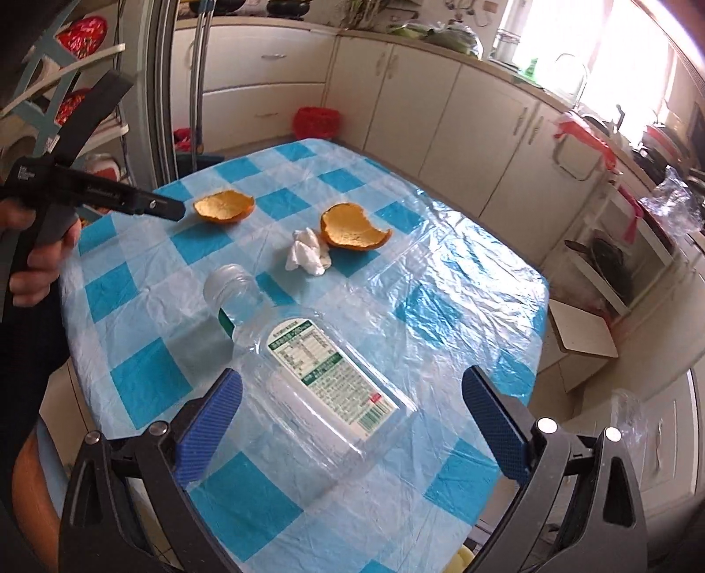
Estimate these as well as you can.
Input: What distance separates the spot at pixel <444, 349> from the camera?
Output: 231mm
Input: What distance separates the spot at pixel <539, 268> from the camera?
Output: 1012mm
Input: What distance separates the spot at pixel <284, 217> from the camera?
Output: 301mm
